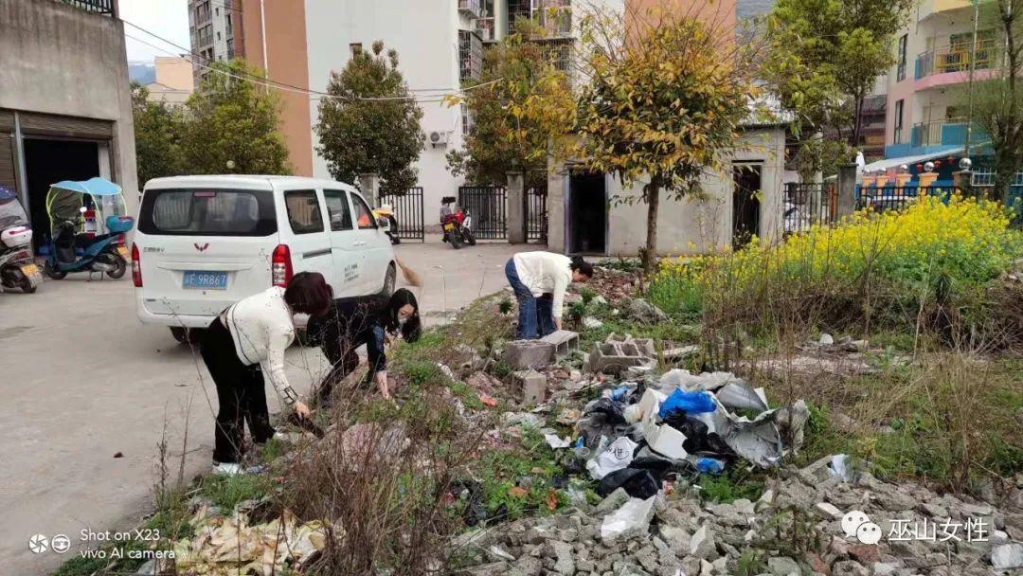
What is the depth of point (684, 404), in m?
4.57
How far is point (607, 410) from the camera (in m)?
4.90
